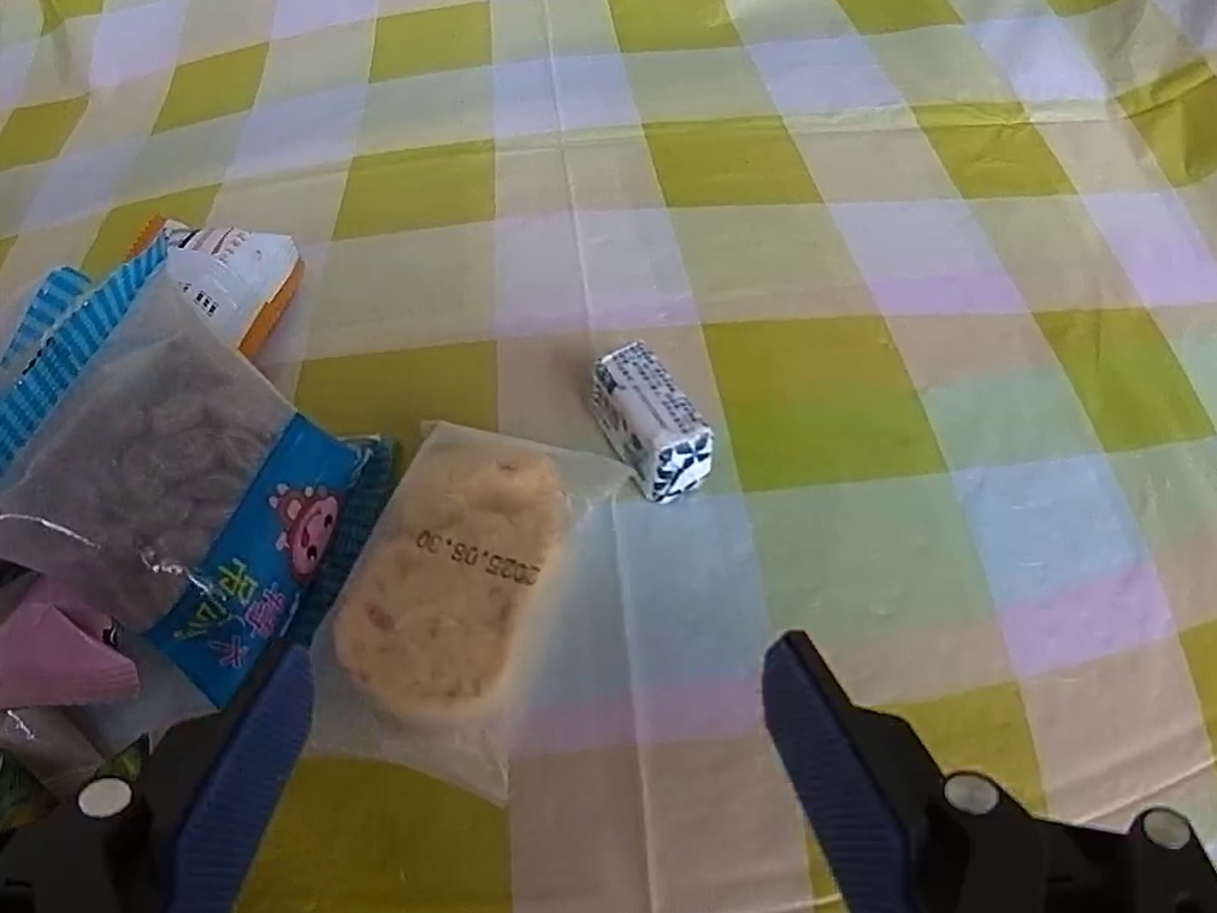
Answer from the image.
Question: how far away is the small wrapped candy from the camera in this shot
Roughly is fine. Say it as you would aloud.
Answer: One hundred fifty-eight millimetres.

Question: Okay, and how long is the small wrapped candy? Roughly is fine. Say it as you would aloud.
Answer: Thirty-seven millimetres.

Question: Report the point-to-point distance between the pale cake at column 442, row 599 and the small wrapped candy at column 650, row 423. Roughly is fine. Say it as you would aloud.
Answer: Fifty-eight millimetres.

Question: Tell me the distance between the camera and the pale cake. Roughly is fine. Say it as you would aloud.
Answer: One hundred forty-one millimetres.

